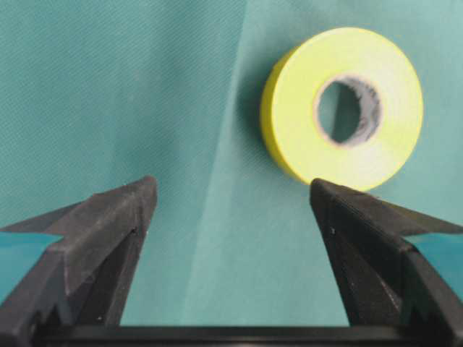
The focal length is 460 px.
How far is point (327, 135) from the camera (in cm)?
23.0
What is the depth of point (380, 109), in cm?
21.7
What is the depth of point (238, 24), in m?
0.216
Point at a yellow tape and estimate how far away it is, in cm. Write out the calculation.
Location: (356, 57)
Edges: (263, 97), (421, 116)
Span in the image = √((421 - 263)² + (116 - 97)²) = 159 px
Real span ≈ 7.7 cm
Distance = focal length × real span / span in the image = 460 × 7.7 / 159 = 22.3 cm
